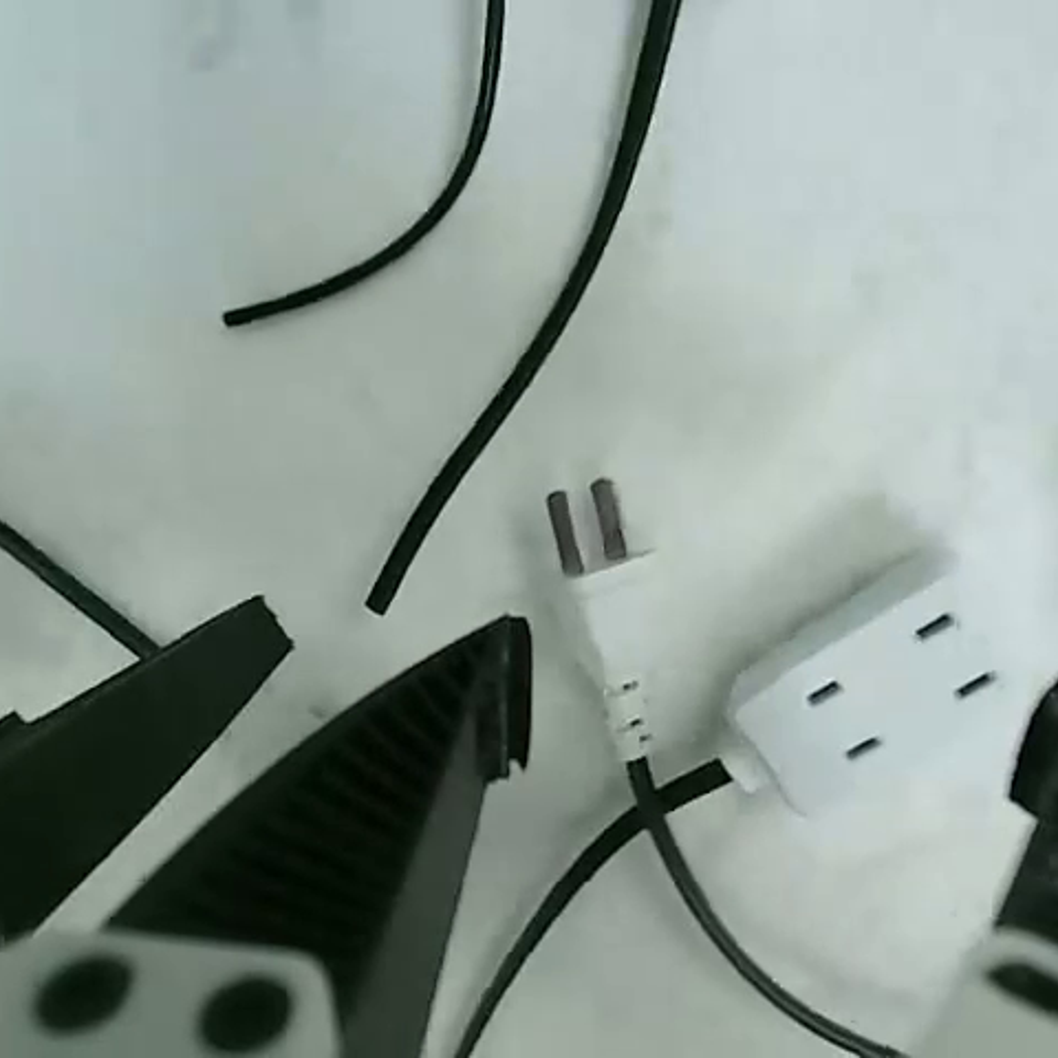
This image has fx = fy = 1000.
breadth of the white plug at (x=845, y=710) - 1.3 in
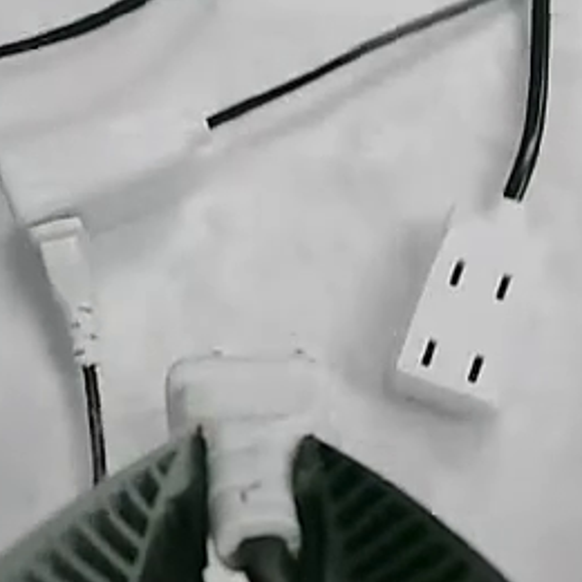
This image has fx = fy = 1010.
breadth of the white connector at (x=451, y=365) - 0.9 in
